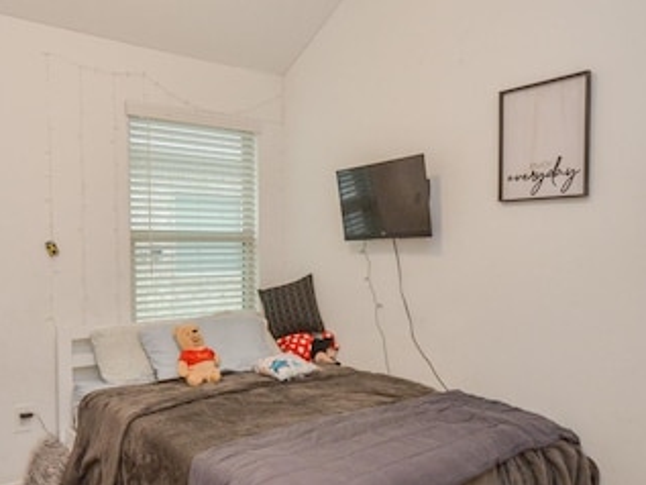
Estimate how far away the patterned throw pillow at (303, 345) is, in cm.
345.5
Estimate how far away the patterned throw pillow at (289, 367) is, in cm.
302.0
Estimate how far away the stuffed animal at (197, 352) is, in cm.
297.7
